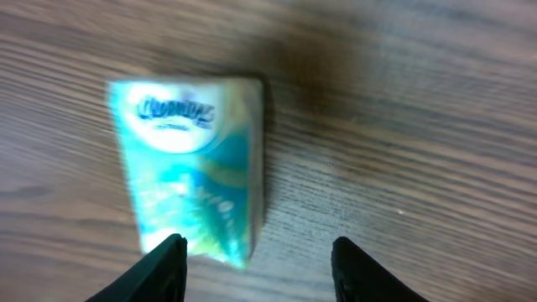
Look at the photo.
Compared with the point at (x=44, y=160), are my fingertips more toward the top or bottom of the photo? Bottom
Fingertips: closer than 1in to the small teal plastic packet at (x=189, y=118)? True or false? False
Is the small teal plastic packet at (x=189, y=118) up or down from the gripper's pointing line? Up
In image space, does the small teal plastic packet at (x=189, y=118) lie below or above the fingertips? Above
